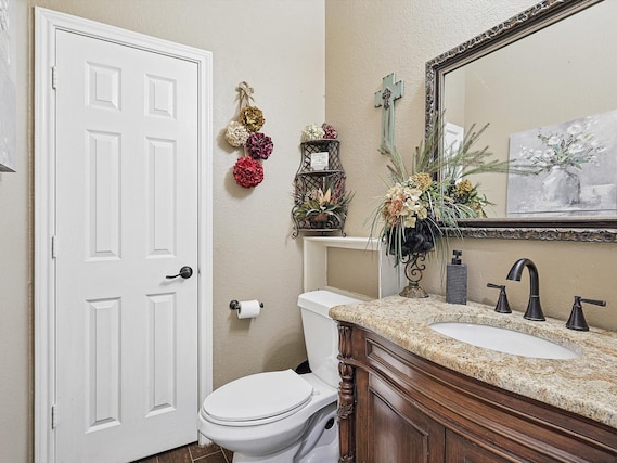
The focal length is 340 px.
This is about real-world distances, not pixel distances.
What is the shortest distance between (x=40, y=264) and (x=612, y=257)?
6.96ft

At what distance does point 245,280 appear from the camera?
1.99 metres

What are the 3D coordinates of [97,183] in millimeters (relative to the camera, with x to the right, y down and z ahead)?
(-1017, -229, 1609)

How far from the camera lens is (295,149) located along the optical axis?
2126mm

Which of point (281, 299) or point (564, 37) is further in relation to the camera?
point (281, 299)

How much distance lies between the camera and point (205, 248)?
1.84 m

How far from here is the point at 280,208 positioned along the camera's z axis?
208 centimetres

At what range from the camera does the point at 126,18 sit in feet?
5.52

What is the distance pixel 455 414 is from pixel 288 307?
4.72 feet

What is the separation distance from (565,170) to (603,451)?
2.70 ft

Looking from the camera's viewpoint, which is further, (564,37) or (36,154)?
(36,154)

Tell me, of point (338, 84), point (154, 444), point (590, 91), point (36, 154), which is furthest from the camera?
point (338, 84)

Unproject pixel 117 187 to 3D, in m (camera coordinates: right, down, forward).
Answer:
(-0.94, -0.22, 1.65)

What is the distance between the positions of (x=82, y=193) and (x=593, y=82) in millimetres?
2014

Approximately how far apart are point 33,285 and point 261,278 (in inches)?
42.9

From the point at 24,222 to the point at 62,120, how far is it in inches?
19.2

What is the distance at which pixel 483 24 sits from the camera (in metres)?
1.33

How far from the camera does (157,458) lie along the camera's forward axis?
1717mm

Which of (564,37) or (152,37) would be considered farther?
(152,37)

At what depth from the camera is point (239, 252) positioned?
77.4 inches

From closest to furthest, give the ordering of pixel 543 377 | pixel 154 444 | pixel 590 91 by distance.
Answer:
pixel 543 377 → pixel 590 91 → pixel 154 444

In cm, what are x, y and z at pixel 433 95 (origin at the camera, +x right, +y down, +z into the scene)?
(55, -60, 149)

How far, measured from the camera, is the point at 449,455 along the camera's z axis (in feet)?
2.58
